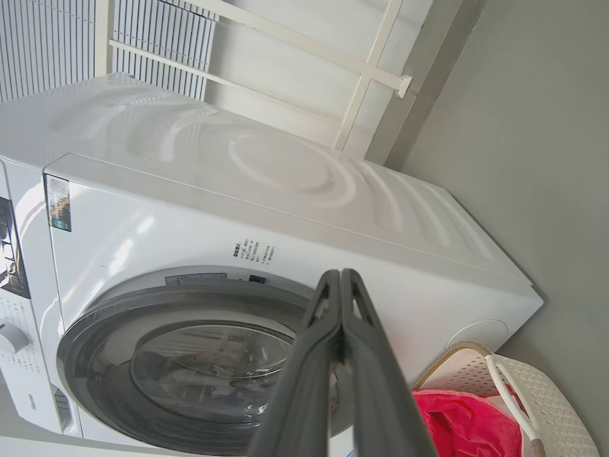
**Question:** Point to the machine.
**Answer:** column 306, row 191

